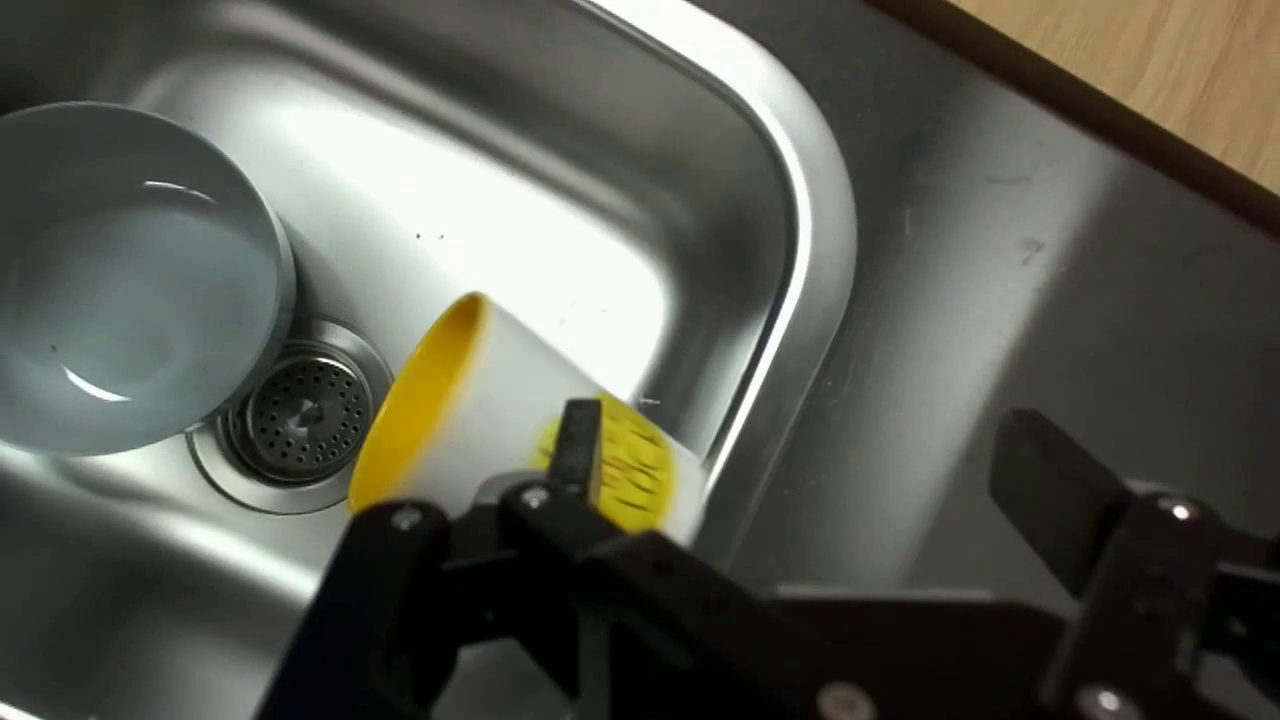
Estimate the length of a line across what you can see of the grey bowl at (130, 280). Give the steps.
True size ≈ 17.0 cm
Opposite edges: (148, 113), (148, 444)
Size in pixels = 444 - 113 = 331 px
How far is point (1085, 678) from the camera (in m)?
0.072
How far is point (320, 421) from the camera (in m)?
0.431
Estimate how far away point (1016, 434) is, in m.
0.149
